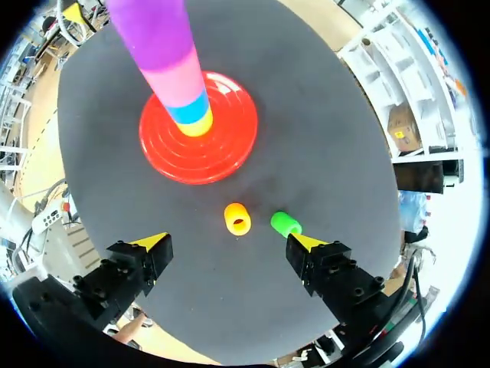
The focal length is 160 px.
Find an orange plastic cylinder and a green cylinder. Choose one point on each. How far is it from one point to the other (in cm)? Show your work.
Orange plastic cylinder: pixel (237, 218), depth: about 17.4 cm
Green cylinder: pixel (283, 222), depth: about 20.1 cm
Offset across the image: about 6.2 cm
Depth offset = 20.1 - 17.4 = 2.7 cm
Straight-line distance = sqrt(offset across the image^2 + depth offset^2) = sqrt(6.2^2 + 2.7^2) = 6.8 cm
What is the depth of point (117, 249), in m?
0.060
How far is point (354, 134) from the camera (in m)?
0.244
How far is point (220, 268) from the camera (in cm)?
22.9
